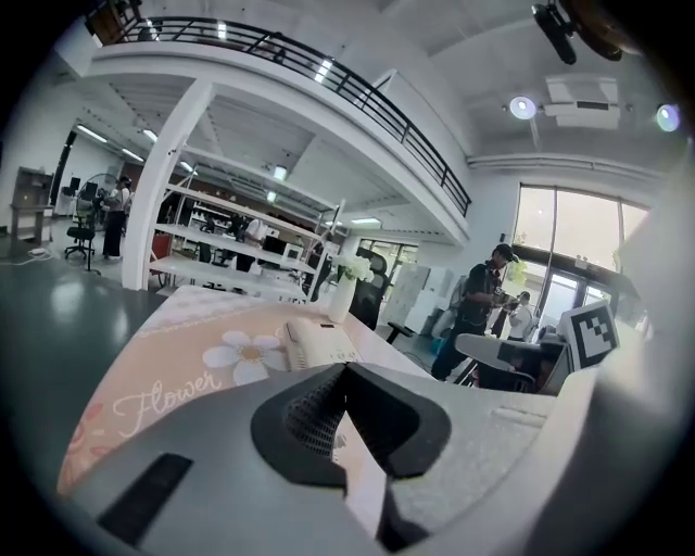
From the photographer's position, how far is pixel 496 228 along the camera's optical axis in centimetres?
280.3

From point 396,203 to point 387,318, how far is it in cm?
284.2

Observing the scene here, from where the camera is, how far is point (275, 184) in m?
1.591

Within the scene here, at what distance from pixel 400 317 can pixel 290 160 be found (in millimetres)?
4306

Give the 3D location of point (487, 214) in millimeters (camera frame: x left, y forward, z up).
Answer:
(-3307, 3014, 1536)

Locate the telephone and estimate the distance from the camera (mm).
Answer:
(315,342), 269 mm

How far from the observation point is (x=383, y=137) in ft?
5.469

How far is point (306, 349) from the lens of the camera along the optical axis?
251 mm

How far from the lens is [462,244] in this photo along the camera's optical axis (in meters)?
3.282

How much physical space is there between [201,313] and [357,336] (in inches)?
18.78

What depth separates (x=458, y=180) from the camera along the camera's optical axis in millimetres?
3191

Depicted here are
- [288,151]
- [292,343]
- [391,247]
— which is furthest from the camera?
[391,247]

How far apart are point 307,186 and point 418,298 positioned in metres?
3.890

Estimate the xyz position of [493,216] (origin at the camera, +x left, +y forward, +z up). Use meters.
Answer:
(-3.377, 2.883, 1.449)

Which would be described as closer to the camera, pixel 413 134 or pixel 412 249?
pixel 413 134

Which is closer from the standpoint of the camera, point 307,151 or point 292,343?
point 292,343

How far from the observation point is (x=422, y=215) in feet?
10.825

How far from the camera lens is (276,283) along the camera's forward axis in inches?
82.96
